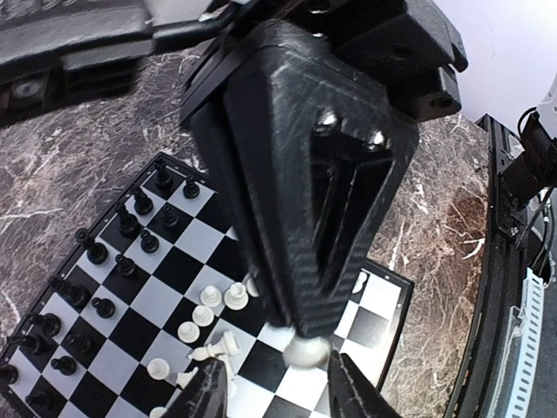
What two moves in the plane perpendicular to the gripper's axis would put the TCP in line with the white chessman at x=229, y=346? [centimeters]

3.1 cm left, 7.3 cm down

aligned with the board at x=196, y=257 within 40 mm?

no

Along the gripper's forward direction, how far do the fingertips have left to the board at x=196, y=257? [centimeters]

about 13.8 cm

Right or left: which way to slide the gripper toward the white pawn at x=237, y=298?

left

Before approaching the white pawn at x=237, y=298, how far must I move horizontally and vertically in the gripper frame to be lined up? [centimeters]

2.8 cm left, 6.0 cm down

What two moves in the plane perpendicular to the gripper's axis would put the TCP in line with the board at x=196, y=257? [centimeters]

6.4 cm left, 4.4 cm down

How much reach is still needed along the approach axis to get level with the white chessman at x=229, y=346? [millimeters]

about 71 mm

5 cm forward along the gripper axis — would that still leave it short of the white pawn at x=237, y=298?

yes

